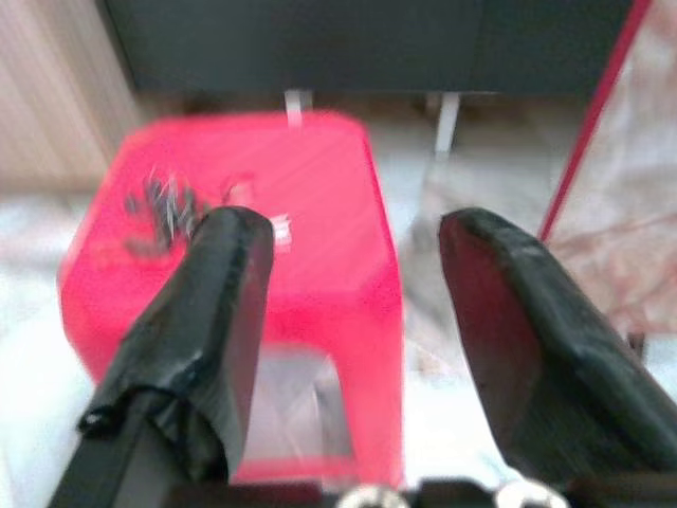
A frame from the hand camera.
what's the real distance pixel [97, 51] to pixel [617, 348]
103.7 cm
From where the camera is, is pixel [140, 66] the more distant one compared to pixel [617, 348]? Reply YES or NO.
YES
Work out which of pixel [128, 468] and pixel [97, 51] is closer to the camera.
pixel [128, 468]
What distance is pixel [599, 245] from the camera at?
40.9 cm
